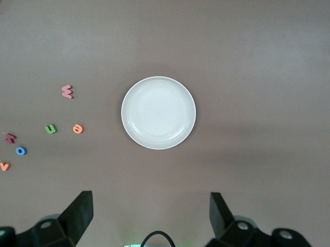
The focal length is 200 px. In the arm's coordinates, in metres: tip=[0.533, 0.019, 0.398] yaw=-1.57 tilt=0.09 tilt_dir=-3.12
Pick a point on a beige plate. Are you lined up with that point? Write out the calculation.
Beige plate: pixel (159, 112)
Spot straight below the gripper: (160, 115)
Offset right in the image ~ -0.004 m
Offset up in the image ~ 0.009 m
Image right, in the arm's axes = (cos(yaw), sin(yaw)) = (cos(-1.57), sin(-1.57)) = (0.001, -1.000)
Image up, in the arm's axes = (-sin(yaw), cos(yaw)) = (1.000, 0.001)
Move = offset right * image right + offset up * image up = -0.004 * (0.001, -1.000) + 0.009 * (1.000, 0.001) = (0.009, 0.004) m
Goal = tip + move = (0.533, 0.019) + (0.009, 0.004) = (0.542, 0.023) m
Distance to move = sqrt(0.009**2 + 0.004**2) = 0.010 m
Lined up (within 0.02 m)? 0.010 < 0.02, so yes
